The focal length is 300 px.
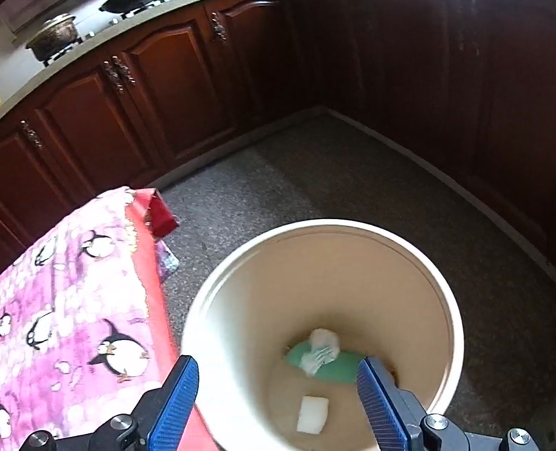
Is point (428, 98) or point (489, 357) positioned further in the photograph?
point (428, 98)

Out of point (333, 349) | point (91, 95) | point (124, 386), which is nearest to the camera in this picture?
point (124, 386)

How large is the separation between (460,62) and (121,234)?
2.982 feet

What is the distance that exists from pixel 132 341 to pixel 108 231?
0.157m

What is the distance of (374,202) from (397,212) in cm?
8.9

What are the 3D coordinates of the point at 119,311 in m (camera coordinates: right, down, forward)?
(-0.133, 0.067, 0.224)

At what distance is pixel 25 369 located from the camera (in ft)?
0.654

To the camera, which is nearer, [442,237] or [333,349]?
[333,349]

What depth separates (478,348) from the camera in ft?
1.975

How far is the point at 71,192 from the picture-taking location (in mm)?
1107

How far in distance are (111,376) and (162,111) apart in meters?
1.193

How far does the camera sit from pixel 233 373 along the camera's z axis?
0.343m

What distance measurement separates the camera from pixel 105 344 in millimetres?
198

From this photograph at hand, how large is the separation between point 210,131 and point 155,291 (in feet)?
3.835

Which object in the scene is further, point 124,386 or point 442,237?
point 442,237

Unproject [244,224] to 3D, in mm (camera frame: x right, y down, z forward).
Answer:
(-118, -3, 1071)

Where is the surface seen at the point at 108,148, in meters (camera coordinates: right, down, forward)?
(-0.695, -0.355, 1.110)

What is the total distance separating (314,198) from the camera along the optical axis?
108.4 cm

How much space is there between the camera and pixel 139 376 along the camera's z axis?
177 millimetres

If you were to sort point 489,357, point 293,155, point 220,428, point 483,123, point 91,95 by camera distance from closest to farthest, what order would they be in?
point 220,428 → point 489,357 → point 483,123 → point 91,95 → point 293,155

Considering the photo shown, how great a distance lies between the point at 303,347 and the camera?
46.5 cm

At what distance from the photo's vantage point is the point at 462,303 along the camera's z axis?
695mm

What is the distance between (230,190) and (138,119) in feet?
1.639
